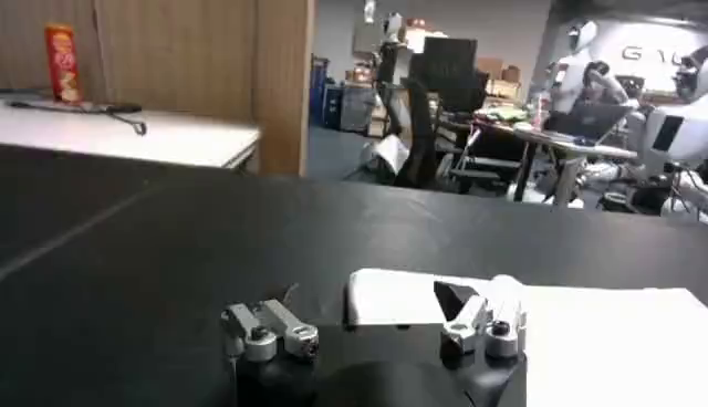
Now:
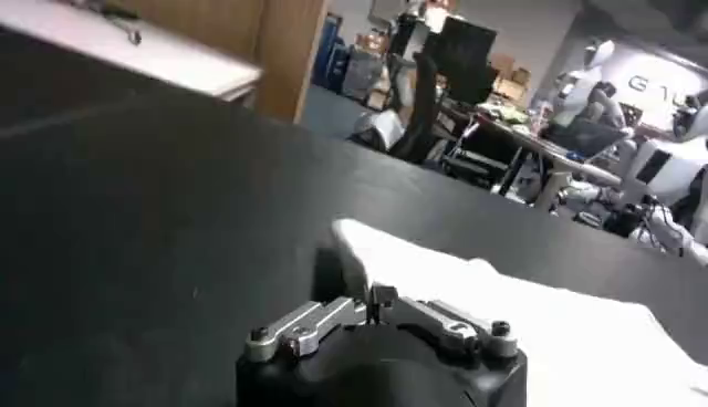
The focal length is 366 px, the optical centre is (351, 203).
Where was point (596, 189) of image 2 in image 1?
[615, 168]
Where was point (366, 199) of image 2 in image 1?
[380, 237]
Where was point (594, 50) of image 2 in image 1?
[577, 34]
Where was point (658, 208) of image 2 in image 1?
[684, 174]
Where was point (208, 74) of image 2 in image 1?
[211, 146]
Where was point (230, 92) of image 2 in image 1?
[235, 157]
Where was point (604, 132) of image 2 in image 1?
[607, 110]
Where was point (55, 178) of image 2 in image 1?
[90, 283]
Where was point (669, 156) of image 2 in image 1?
[682, 120]
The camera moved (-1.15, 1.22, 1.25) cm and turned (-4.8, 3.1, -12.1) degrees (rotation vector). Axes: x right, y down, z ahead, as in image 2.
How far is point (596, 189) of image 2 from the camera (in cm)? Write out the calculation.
In image 1: (615, 168)
Lens distortion: small
Without the rotation = (615, 168) rotated by (4.8, -3.1, 12.1) degrees = (592, 191)
Parallax in x = 592 − 596 = -4 px, too small to triangulate
Depth ≈ 193.8 cm
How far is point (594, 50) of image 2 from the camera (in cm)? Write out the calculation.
In image 1: (577, 34)
Lens distortion: small
Without the rotation = (577, 34) rotated by (4.8, -3.1, 12.1) degrees = (592, 52)
Parallax in x = 592 − 594 = -2 px, too small to triangulate
Depth ≈ 267.5 cm
